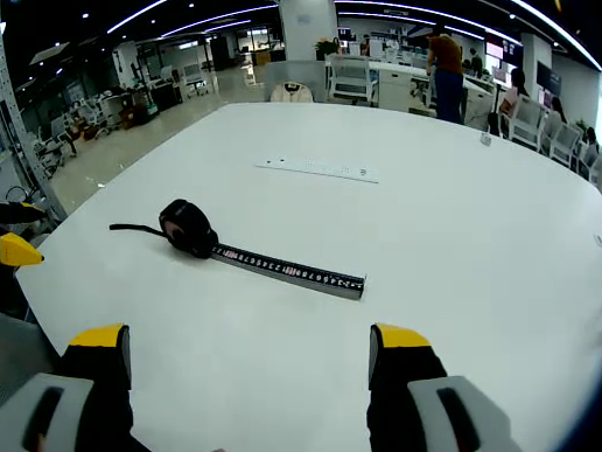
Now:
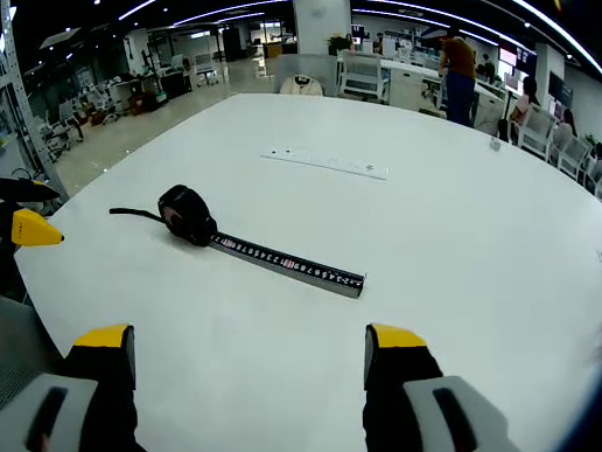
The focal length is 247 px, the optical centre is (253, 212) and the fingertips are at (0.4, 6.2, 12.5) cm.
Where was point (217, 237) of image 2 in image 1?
[219, 249]
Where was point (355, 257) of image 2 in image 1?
[353, 260]
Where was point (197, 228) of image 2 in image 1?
[199, 241]
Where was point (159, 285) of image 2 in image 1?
[163, 297]
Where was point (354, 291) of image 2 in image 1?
[356, 293]
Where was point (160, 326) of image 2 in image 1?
[160, 332]
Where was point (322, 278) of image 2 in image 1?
[324, 283]
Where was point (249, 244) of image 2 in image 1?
[250, 254]
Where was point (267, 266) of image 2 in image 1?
[269, 274]
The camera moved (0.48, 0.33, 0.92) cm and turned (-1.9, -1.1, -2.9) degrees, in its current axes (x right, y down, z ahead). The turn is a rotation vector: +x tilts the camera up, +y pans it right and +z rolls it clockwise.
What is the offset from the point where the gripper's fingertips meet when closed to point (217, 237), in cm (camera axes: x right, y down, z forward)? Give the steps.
Same point in image 1: (219, 249)
Lens distortion: small
Corrected for the turn = (219, 249) rotated by (1.9, 1.1, 2.9) degrees = (222, 239)
Shift in x = 222 - 217 = 5 px, too small to triangulate
Depth ≈ 37.1 cm
Right of the camera = (x - centre x) × depth / focal length = (217 - 253) × 37.1 / 247 = -5.4 cm
Down from the camera = (y - centre y) × depth / focal length = (237 - 212) × 37.1 / 247 = 3.8 cm
From the fingertips = (right, down, depth) - fingertips = (-5.4, 3.8, 37.1) - (0.4, 6.2, 12.5) = (-5.8, -2.4, 24.6) cm
Would closing now pinch that exact spot? no
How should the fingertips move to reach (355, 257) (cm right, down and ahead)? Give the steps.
Same point in image 1: (353, 260)
Lens distortion: small
Corrected for the turn = (353, 260) rotated by (1.9, 1.1, 2.9) degrees = (356, 257)
Shift in x = 356 - 355 = 1 px, too small to triangulate
Depth ≈ 32.3 cm
Right of the camera ≈ 14.4 cm
Down from the camera ≈ 6.3 cm
From the fingertips = (right, down, depth) - fingertips = (14.4, 6.3, 32.3) - (0.4, 6.2, 12.5) = (14.0, 0.1, 19.8) cm
Would closing now pinch that exact spot? no
